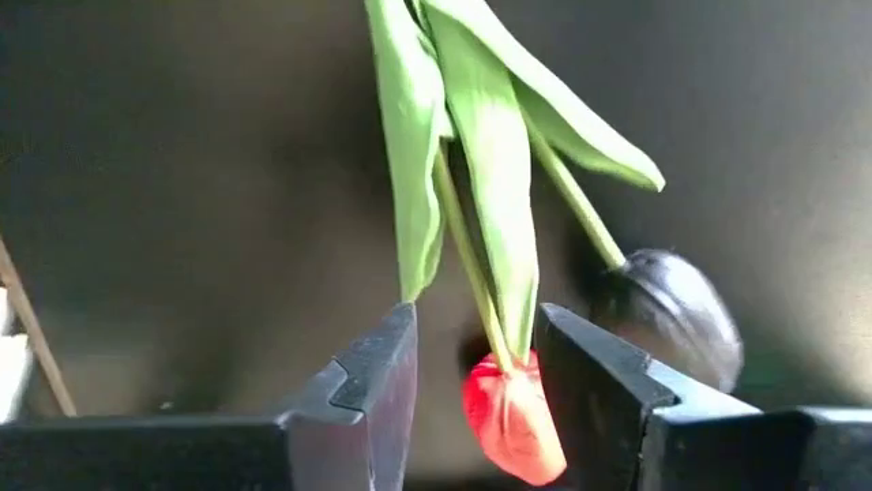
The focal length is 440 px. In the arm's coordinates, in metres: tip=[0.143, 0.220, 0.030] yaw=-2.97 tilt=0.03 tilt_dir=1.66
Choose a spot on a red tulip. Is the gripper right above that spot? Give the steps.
Red tulip: pixel (511, 408)
Spot straight below the gripper: (483, 294)
Gap right in the picture ≈ 0.009 m
Gap up in the picture ≈ -0.033 m
Picture right, in the arm's axes = (cos(yaw), sin(yaw)) = (cos(-2.97), sin(-2.97)) = (-0.985, -0.171)
Picture up, in the arm's axes = (-sin(yaw), cos(yaw)) = (0.171, -0.985)
Move = gap right × picture right + gap up × picture up = 0.009 × (-0.985, -0.171) + (-0.033) × (0.171, -0.985) = (-0.015, 0.031) m
Goal = tip + move = (0.143, 0.220) + (-0.015, 0.031) = (0.128, 0.251) m
Length of the move = √((-0.015)² + 0.031²) = 0.034 m
Lined up (within 0.02 m)? 0.034 ≥ 0.02, so no
